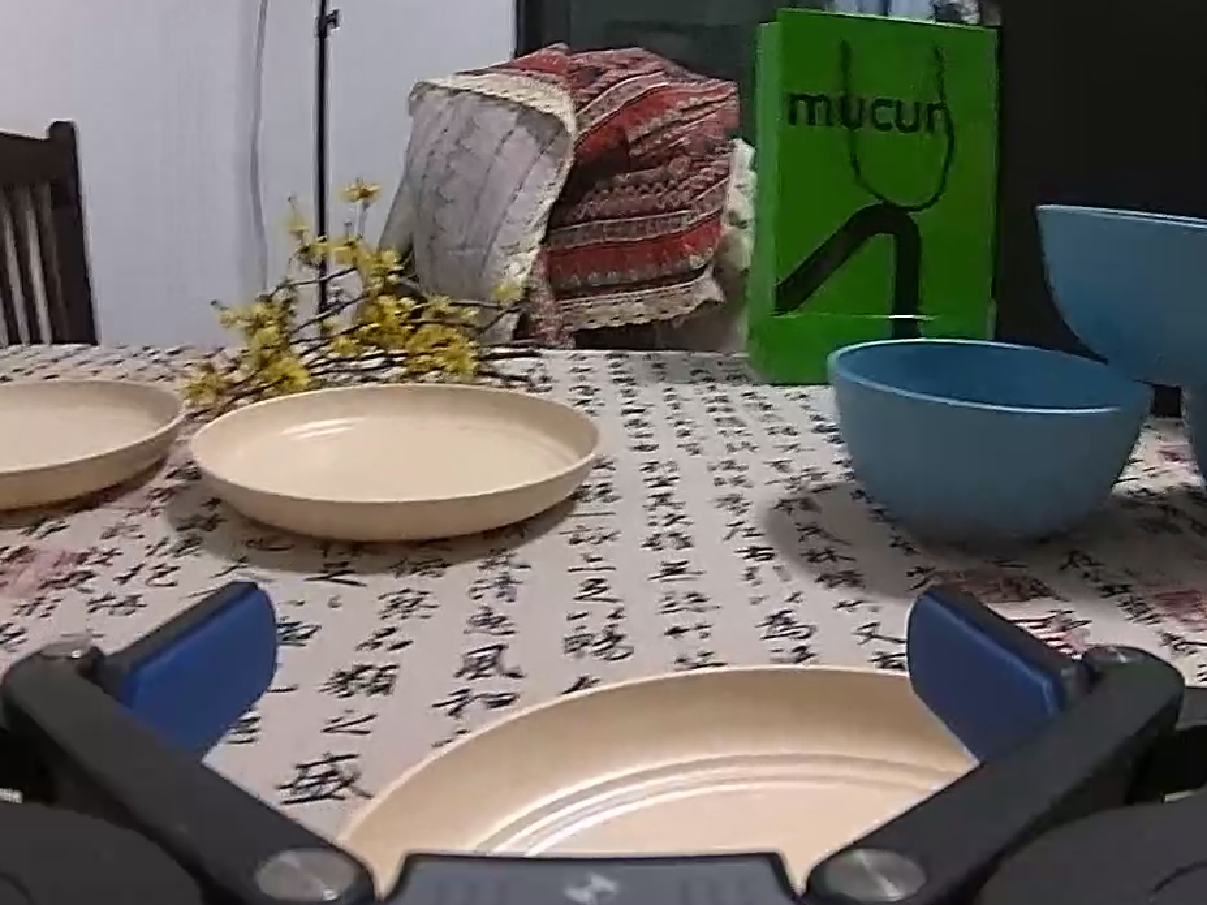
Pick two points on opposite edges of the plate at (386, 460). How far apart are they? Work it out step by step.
Real span ~ 19.4 cm
Edges: (197, 462), (591, 462)
Span in pixels = 591 - 197 = 394 px
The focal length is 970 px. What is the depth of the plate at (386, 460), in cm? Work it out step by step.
Distance from the camera = focal length * real span / span in pixels = 970 * 19.4 / 394 = 47.8 cm
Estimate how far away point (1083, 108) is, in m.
0.62
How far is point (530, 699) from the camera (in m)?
0.28
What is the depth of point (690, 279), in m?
1.25
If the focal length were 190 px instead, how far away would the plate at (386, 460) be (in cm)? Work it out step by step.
Distance from the camera = focal length * real span / span in pixels = 190 * 19.4 / 394 = 9.4 cm
